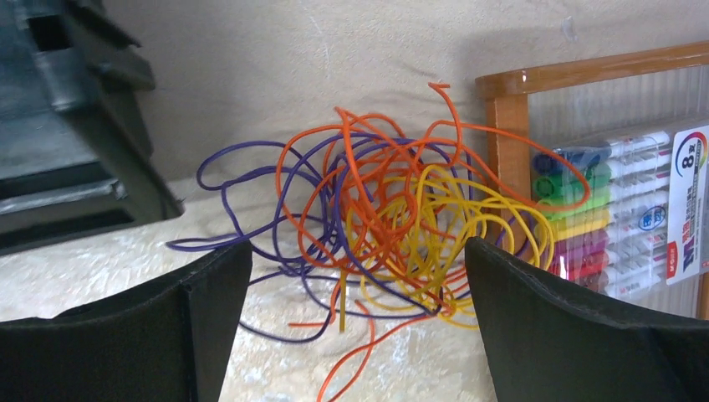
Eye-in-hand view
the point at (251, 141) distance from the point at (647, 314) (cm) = 15.5
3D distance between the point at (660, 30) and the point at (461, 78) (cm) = 14.2
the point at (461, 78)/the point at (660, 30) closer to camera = point at (461, 78)
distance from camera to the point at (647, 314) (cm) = 7.0
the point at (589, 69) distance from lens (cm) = 16.8
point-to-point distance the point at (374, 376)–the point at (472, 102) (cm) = 16.8
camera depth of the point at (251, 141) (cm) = 17.0
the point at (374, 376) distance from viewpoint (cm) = 21.6
